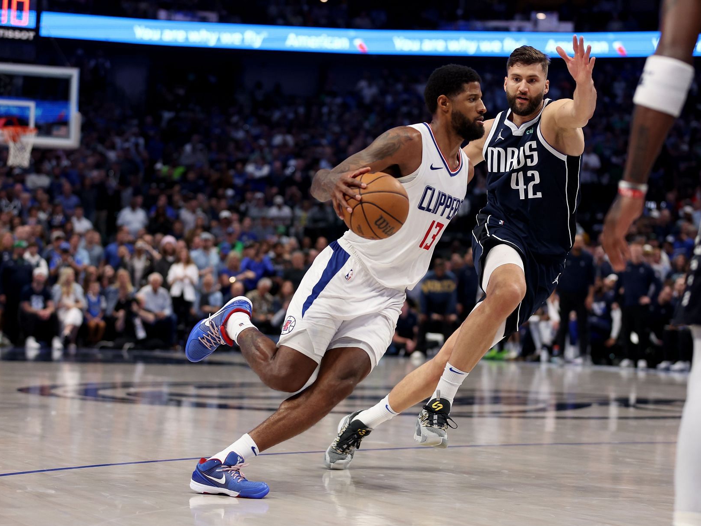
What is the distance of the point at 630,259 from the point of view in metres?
13.5

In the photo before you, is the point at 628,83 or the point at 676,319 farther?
the point at 628,83

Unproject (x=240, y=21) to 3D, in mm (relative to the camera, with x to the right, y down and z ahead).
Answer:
(-3113, -6834, 26555)

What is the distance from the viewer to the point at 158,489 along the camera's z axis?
4.14 meters

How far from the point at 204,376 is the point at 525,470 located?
6416mm

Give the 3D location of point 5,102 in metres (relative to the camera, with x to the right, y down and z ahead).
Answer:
(-5.10, -2.37, 13.92)

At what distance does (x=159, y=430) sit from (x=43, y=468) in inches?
60.5

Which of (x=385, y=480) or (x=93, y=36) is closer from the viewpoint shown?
(x=385, y=480)

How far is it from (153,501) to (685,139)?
2223cm

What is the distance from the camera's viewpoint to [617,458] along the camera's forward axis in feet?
17.8

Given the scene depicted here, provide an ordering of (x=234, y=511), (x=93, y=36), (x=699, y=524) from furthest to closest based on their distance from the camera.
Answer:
(x=93, y=36) > (x=234, y=511) > (x=699, y=524)

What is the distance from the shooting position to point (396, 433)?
644 cm

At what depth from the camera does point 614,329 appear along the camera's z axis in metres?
15.3

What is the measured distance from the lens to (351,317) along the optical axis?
4630mm

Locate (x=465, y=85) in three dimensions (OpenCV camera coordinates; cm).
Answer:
(59, -92, 480)

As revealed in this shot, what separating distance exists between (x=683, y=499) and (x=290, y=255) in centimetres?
1455

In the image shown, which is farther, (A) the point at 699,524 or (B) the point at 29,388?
(B) the point at 29,388

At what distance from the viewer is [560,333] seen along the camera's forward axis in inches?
591

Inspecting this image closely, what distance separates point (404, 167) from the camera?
469 cm

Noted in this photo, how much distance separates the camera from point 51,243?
53.4ft

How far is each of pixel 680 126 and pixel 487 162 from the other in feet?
66.2

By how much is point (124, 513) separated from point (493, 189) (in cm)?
293

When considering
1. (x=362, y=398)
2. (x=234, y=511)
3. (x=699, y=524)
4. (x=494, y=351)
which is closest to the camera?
(x=699, y=524)
